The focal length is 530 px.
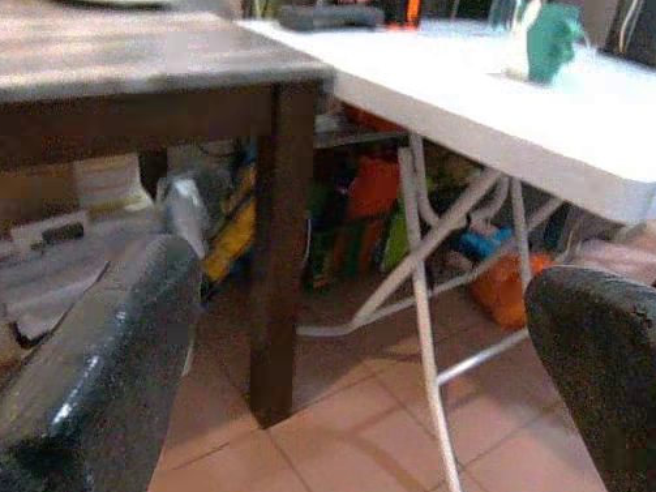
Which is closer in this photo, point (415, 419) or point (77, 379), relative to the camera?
point (77, 379)

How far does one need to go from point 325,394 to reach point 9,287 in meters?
0.63

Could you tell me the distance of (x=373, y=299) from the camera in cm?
101.7

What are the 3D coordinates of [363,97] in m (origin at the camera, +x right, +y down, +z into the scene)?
(0.044, -0.184, 0.653)

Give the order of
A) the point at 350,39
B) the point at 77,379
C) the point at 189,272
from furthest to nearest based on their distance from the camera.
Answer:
the point at 350,39
the point at 189,272
the point at 77,379

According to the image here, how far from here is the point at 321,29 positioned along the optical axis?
90.8cm

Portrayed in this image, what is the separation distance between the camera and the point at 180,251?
3.73 inches

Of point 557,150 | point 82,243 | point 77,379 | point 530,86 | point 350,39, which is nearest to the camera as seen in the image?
point 77,379

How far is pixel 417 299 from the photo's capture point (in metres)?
0.94

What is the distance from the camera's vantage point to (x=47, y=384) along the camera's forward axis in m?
0.06

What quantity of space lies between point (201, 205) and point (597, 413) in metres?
1.17

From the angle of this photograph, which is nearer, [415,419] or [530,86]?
[530,86]

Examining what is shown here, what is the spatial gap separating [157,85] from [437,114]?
301mm

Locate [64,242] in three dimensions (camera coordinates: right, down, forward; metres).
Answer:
(-0.508, -0.008, 1.030)

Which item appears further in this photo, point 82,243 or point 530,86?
point 82,243

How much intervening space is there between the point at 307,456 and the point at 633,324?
100.6 centimetres

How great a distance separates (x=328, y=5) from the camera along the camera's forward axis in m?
1.00

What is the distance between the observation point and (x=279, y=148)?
72.9cm

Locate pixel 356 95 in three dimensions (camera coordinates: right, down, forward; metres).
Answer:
(0.036, -0.188, 0.661)

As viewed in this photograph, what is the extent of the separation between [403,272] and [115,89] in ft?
1.86

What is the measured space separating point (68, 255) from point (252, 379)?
420 mm

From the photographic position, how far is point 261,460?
98.6cm

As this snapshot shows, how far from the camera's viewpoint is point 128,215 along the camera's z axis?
1122mm
